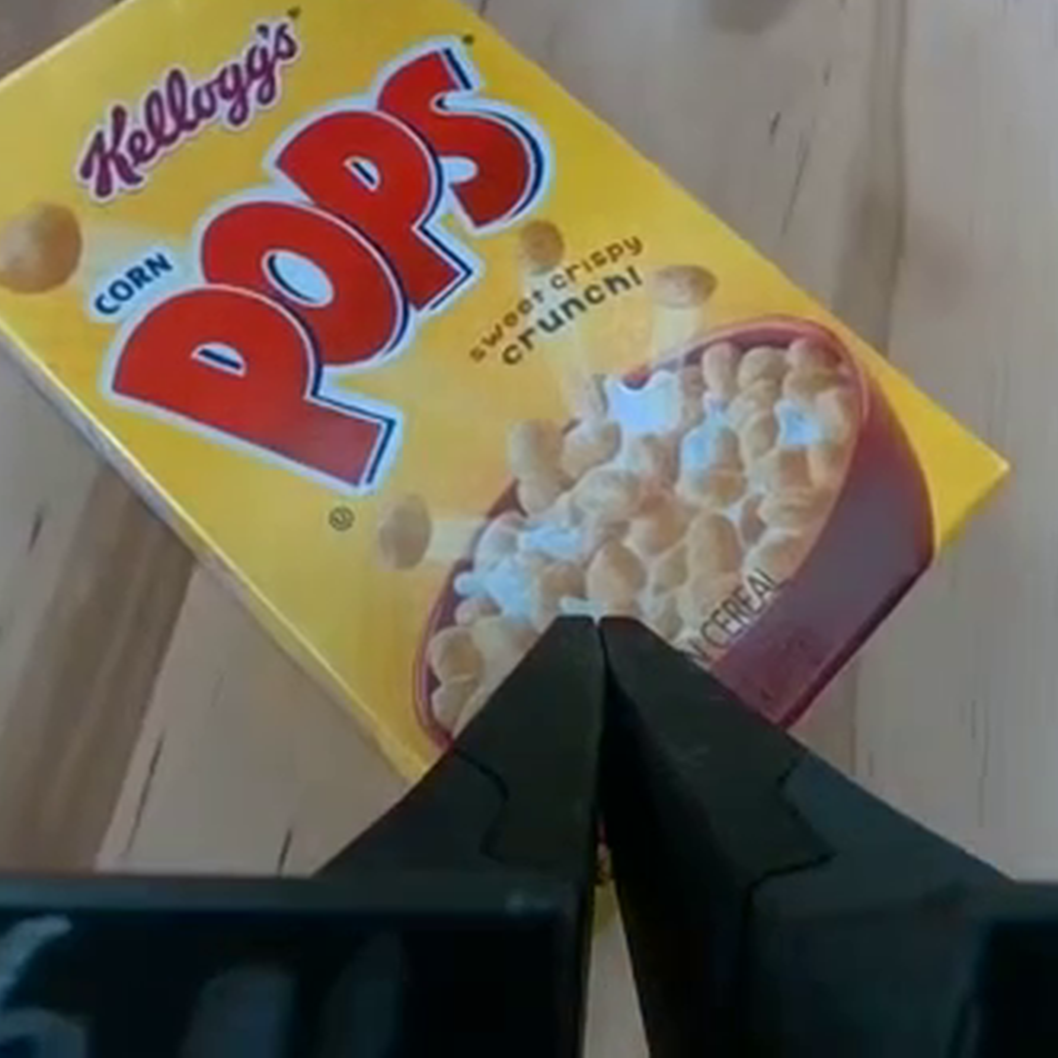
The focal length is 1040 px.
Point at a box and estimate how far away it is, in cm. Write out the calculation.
Pixel: (474, 397)
Edges: (51, 52), (805, 705)
Size in pixels = √((805 − 51)² + (705 − 52)²) = 997 px
Real size ≈ 11.9 cm
Depth = focal length × real size / size in pixels = 1040 × 11.9 / 997 = 12.4 cm
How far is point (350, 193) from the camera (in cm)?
12.4
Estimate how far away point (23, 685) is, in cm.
13.6
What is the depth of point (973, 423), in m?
0.16
